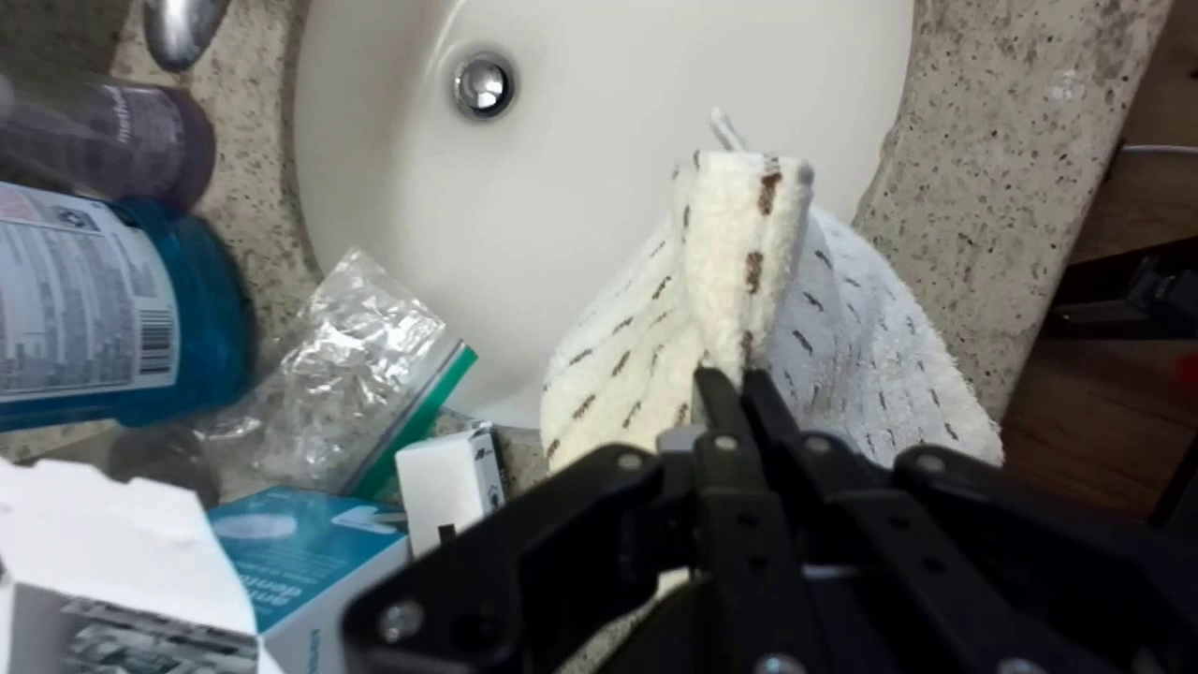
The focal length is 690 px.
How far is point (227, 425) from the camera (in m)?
0.401
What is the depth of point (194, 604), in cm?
23.2
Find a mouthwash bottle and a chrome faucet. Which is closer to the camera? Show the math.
Mouthwash bottle: at (126, 329), depth ≈ 32.3 cm
Chrome faucet: at (189, 36), depth ≈ 40.7 cm
Comparison: 32.3 < 40.7
Closer to the camera: mouthwash bottle
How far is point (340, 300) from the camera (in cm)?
39.7
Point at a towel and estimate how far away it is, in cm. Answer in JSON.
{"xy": [754, 286], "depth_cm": 16.1}
